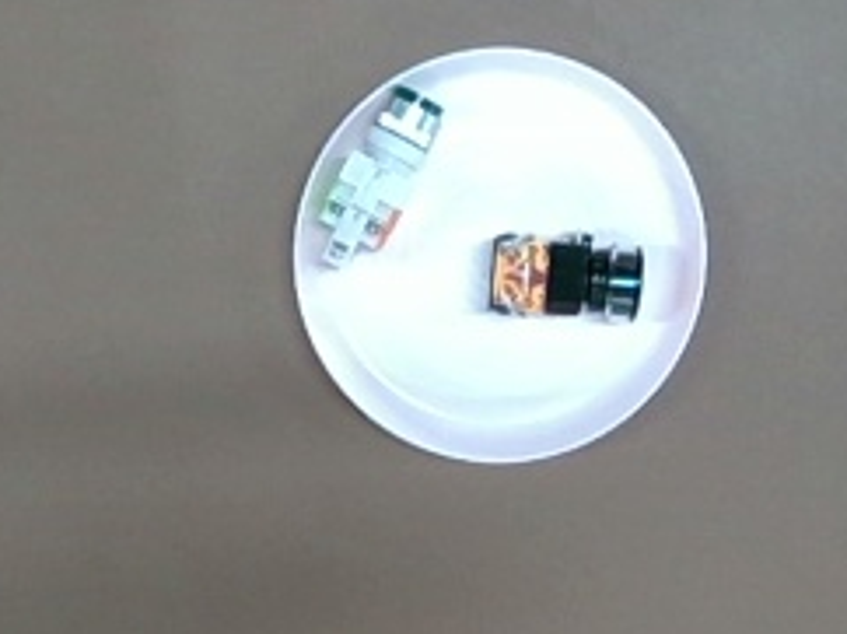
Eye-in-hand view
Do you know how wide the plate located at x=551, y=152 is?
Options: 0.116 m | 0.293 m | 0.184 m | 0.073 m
0.184 m
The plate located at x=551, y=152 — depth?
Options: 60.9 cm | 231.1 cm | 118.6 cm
60.9 cm
